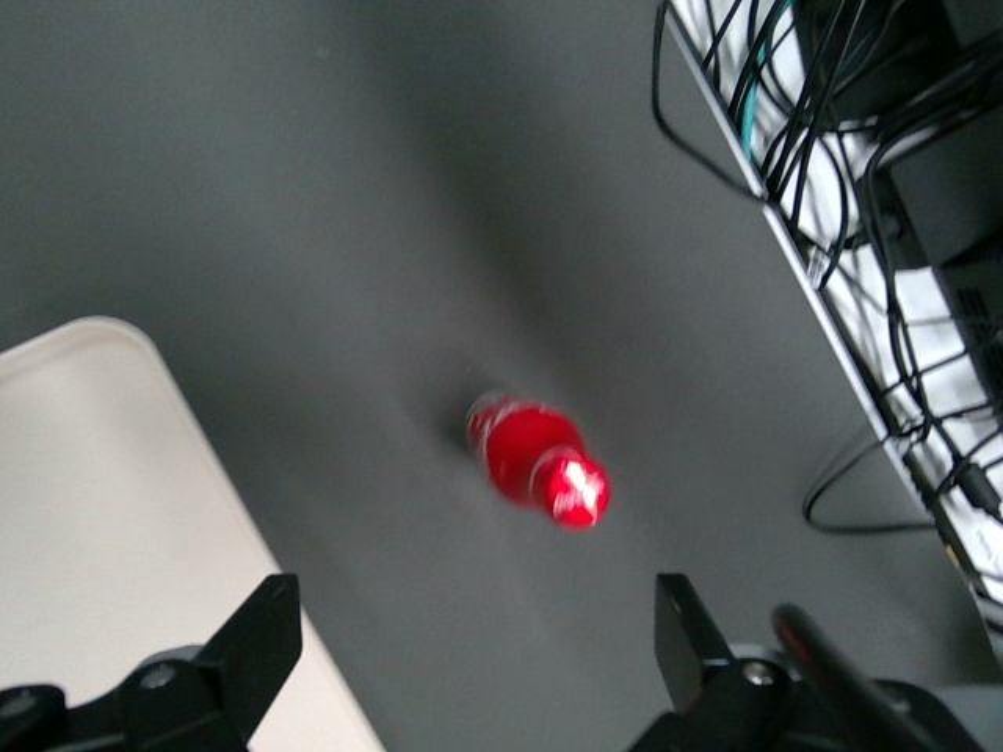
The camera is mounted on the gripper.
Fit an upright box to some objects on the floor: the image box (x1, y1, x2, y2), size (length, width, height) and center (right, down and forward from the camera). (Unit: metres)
red bottle: [467, 393, 611, 528]; [0.042, 0.039, 0.176]; [0.007, 0.033, 0.306] m

